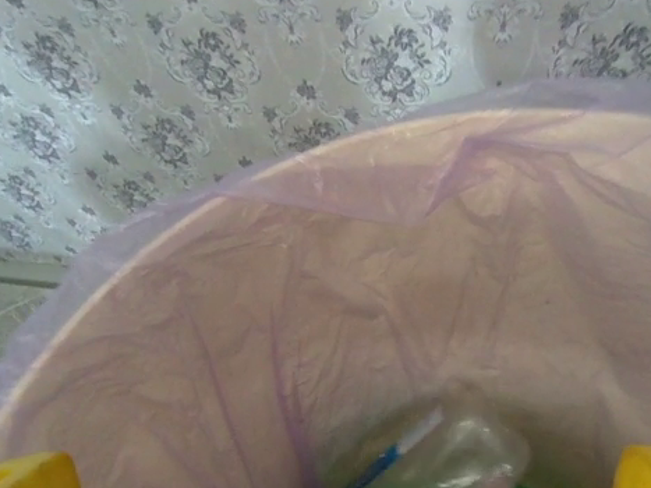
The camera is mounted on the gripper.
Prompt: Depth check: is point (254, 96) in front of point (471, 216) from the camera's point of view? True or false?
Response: False

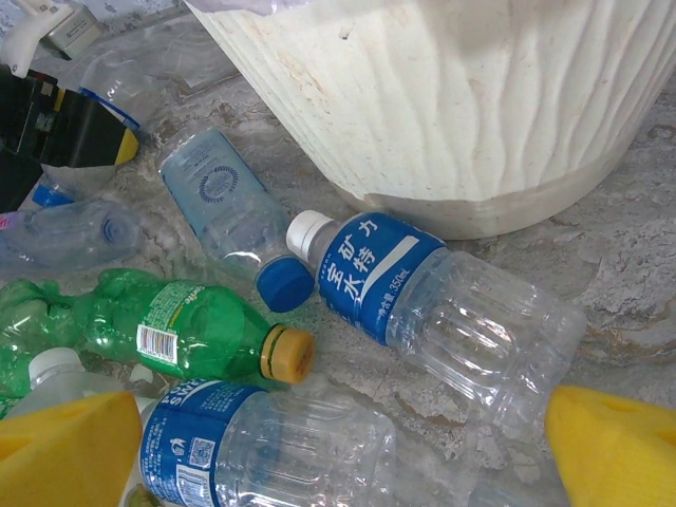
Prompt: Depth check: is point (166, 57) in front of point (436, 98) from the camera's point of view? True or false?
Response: False

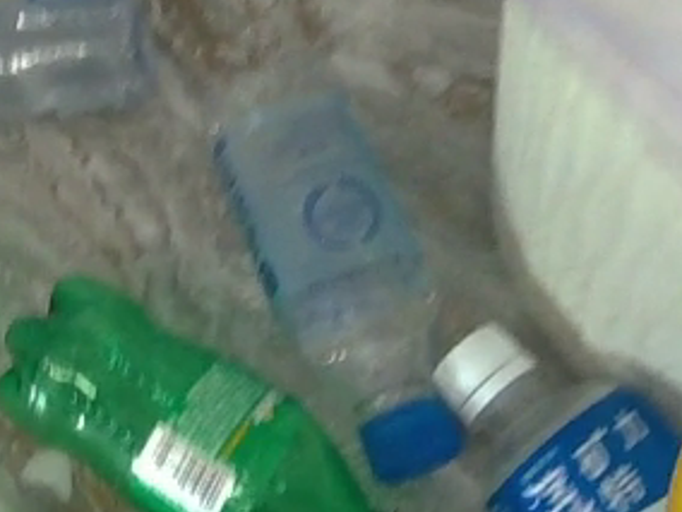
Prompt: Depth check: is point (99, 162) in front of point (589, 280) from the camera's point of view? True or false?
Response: False

